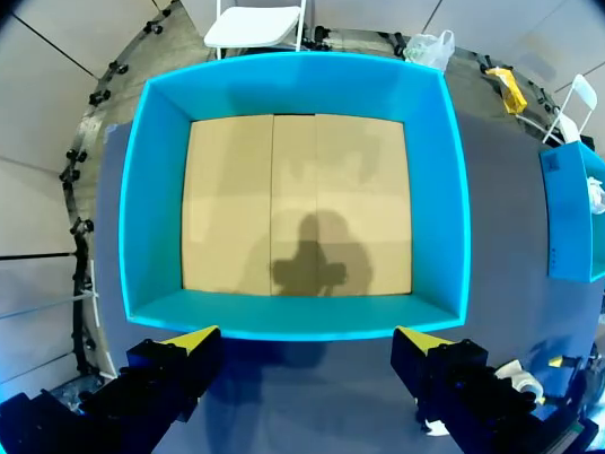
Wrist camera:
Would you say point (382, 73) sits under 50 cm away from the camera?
Yes.

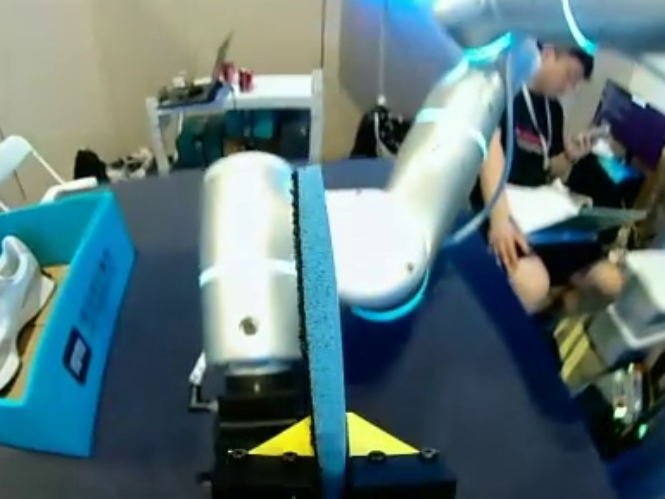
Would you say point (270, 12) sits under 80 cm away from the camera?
No.

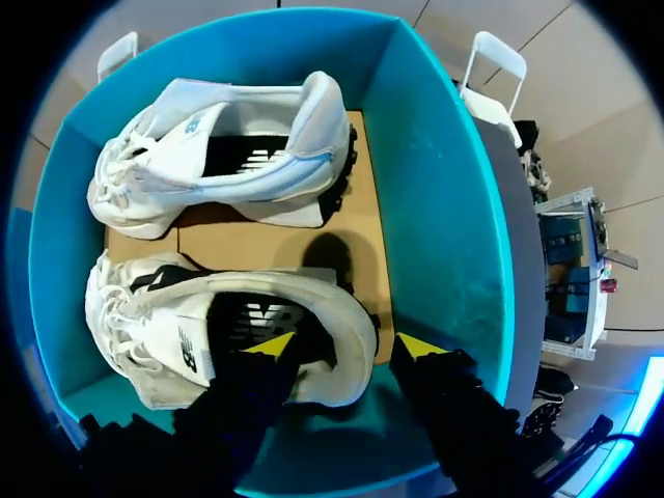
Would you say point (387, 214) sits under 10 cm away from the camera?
No.

